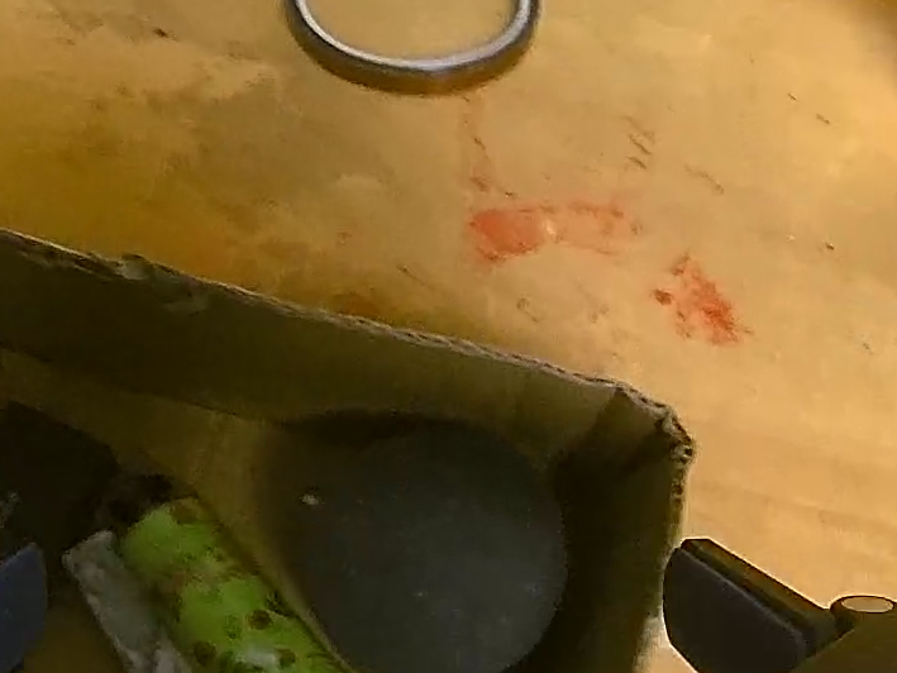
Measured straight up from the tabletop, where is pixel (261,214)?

0.000 metres

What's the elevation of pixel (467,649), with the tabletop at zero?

0.046 metres

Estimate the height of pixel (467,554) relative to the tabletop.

0.047 metres

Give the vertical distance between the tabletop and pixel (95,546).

0.021 metres

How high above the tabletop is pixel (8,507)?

0.019 metres

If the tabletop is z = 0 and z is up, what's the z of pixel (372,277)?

0.000 metres

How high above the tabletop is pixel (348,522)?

0.047 metres

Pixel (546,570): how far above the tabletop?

0.048 metres

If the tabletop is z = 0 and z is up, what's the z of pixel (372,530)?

0.047 metres

